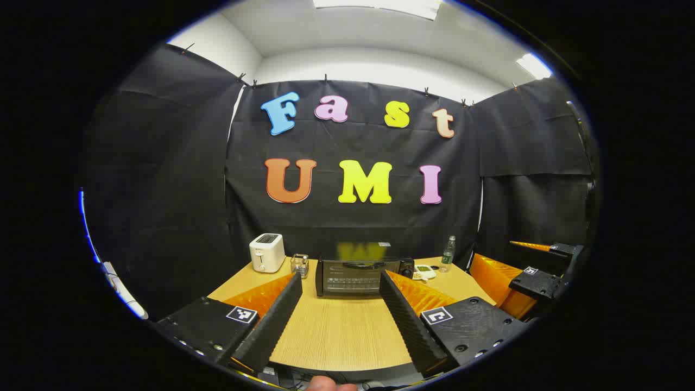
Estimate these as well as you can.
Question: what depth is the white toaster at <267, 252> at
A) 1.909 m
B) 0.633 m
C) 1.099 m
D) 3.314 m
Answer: B)

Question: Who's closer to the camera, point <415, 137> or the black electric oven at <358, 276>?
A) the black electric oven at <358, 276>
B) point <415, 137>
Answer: A)

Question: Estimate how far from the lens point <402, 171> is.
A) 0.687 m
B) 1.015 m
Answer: B)

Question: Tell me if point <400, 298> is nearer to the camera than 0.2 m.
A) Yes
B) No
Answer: A)

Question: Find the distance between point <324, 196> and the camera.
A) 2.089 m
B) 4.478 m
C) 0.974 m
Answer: C)

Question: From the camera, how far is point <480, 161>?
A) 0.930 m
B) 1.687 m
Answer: A)

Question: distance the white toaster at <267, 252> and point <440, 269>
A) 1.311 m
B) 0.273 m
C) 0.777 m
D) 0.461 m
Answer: C)

